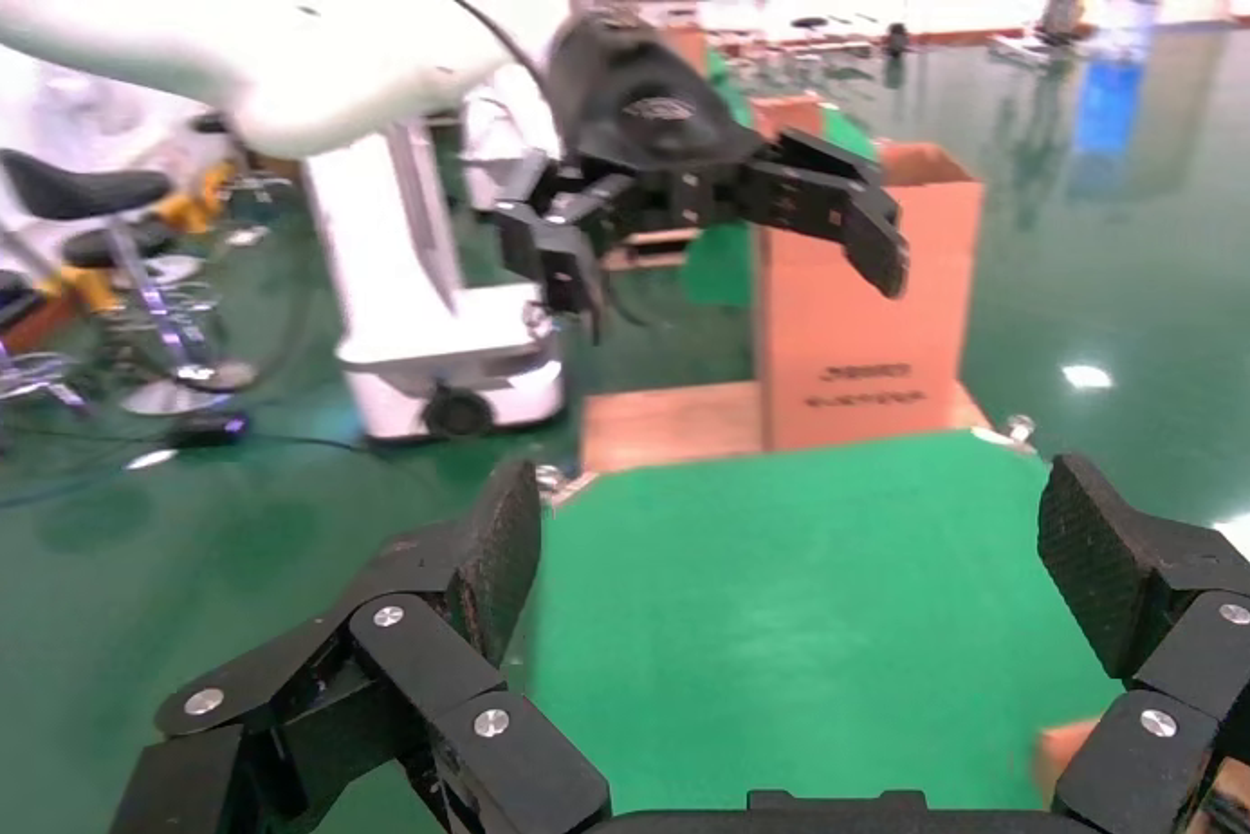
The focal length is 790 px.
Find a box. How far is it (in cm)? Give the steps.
Position in the image: (859, 352)
Opposite edges: (756, 296), (969, 296)
Size in the image = 969 - 756 = 213 px
Real size: about 41.1 cm
Depth = focal length * real size / size in the image = 790 * 41.1 / 213 = 152.4 cm
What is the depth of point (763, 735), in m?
0.652
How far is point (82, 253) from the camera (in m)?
2.849
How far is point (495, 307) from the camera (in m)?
2.226
